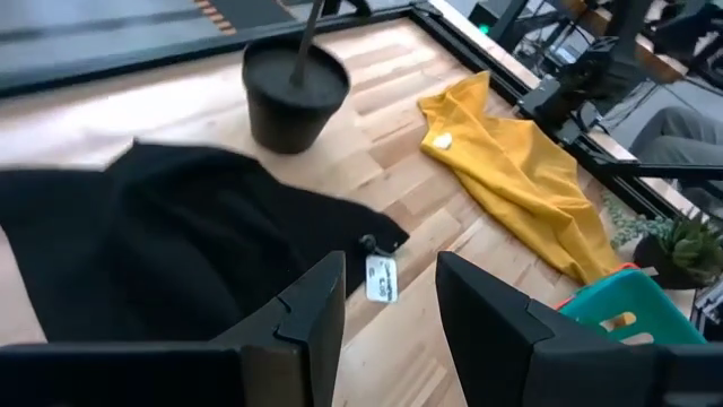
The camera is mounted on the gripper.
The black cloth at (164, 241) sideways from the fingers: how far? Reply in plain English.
About 17.9 centimetres left.
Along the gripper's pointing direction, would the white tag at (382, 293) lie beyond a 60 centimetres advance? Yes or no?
no
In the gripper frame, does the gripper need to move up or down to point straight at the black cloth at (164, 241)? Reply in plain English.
The gripper should go down.
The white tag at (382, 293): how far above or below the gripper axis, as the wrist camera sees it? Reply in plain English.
16.7 centimetres down in the tool frame.
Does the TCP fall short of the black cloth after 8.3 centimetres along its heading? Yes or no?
yes
